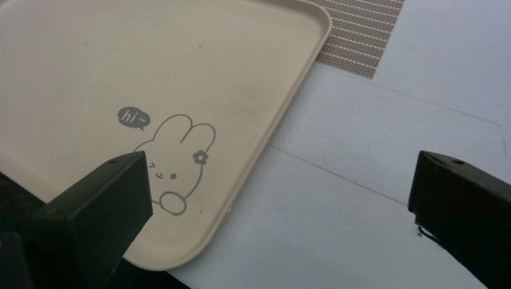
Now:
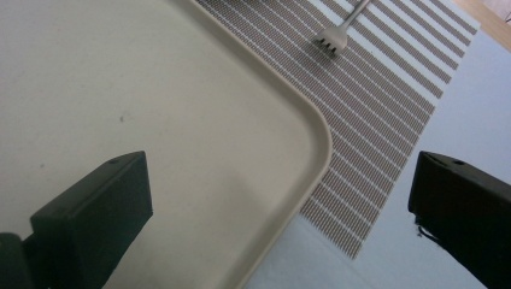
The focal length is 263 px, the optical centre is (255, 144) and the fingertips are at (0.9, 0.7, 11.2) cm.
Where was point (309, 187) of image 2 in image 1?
[317, 48]
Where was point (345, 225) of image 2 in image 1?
[359, 63]
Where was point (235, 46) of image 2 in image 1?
out of view
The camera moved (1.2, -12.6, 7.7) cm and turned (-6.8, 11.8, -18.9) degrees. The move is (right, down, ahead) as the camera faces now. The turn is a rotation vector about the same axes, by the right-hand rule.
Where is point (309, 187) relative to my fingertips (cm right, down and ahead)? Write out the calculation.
In image 1: (317, 48)
Lens distortion: small
Without the rotation = (317, 48) rotated by (6.8, -11.8, 18.9) degrees = (297, 33)
Parallax in y = 33 − 187 = -154 px
Pixels from centre = 33 − 144 = -111 px
Depth = (focal length × move down − pixels from centre × move ahead) / parallax = (263 × (-12.6) − (-111) × 7.7) / (-154) = (-3313.8 − (-854.7)) / (-154) = -2459.1 / (-154) = 16.0 cm
Right of the camera = (x − centre x) × depth / focal length = (309 − 255) × 16.0 / 263 = 3.3 cm
Down from the camera = (y − centre y) × depth / focal length = (187 − 144) × 16.0 / 263 = 2.6 cm
Offset = (right, down, depth) − fingertips = (3.3, 2.6, 16.0) − (0.9, 0.7, 11.2) = (2.4, 1.9, 4.8) cm
Would closing now pinch that exact spot? no
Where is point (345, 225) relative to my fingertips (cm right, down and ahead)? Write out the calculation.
In image 1: (359, 63)
Lens distortion: small
Without the rotation = (359, 63) rotated by (6.8, -11.8, 18.9) degrees = (328, 64)
Parallax in y = 64 − 225 = -161 px
Pixels from centre = 64 − 144 = -80 px
Depth = (focal length × move down − pixels from centre × move ahead) / parallax = (263 × (-12.6) − (-80) × 7.7) / (-161) = (-3313.8 − (-616)) / (-161) = -2697.8 / (-161) = 16.8 cm
Right of the camera = (x − centre x) × depth / focal length = (345 − 255) × 16.8 / 263 = 5.7 cm
Down from the camera = (y − centre y) × depth / focal length = (225 − 144) × 16.8 / 263 = 5.2 cm
Offset = (right, down, depth) − fingertips = (5.7, 5.2, 16.8) − (0.9, 0.7, 11.2) = (4.8, 4.5, 5.6) cm
Would closing now pinch that exact spot? no
